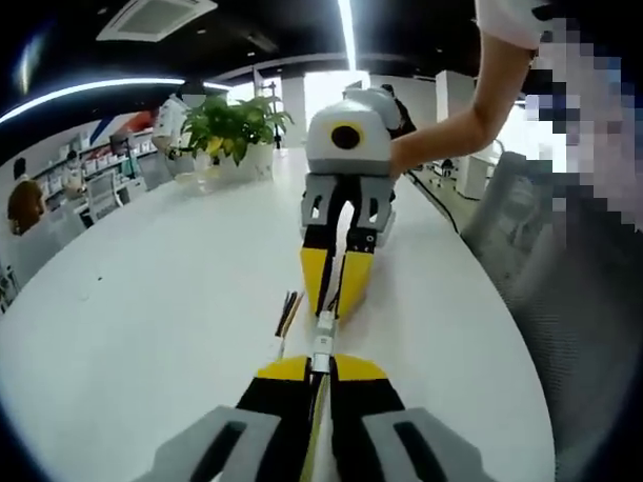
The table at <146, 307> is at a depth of 194 mm.
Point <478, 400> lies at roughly 97 mm from the camera.
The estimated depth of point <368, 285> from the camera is 224 mm.
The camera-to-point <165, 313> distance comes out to 189 mm.
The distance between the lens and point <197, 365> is 139 mm.
